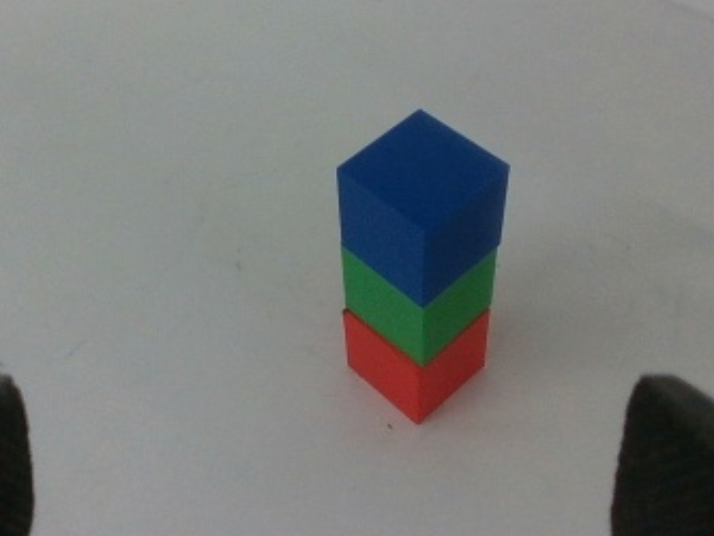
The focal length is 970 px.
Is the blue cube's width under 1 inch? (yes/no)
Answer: no
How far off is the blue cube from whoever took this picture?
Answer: 15 inches
